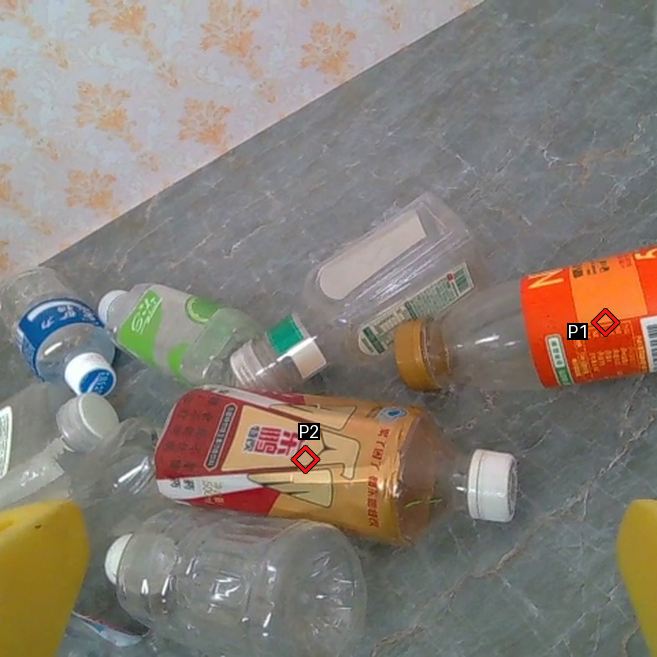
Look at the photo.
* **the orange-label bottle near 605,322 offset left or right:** 11.3cm to the right
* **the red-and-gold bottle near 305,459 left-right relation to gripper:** Left
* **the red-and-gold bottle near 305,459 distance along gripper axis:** 12.7cm
